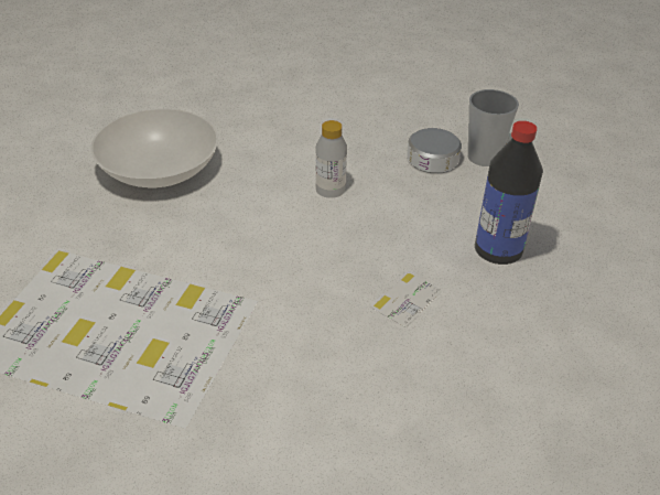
[request] Camera-to-surface at (224, 191) range?
[reply] 1.18 m.
[request] Estimate the camera's range to the bowl seen at (154, 147).
[reply] 1.25 m.
[request] Is the bottle seen at (509, 197) at less than 1.4 m from the camera?
[reply] Yep.
[request] What's the distance from my viewpoint to the surface at (62, 65)?
[reply] 1.46 m.
[request] depth of the card seen at (407, 299)
[reply] 1.01 m.
[request] What's the distance from my viewpoint to the can seen at (433, 150)?
[reply] 1.21 m.
[request] is the surface at (272, 227) more distant from the lens than the surface at (476, 402)
[reply] Yep.
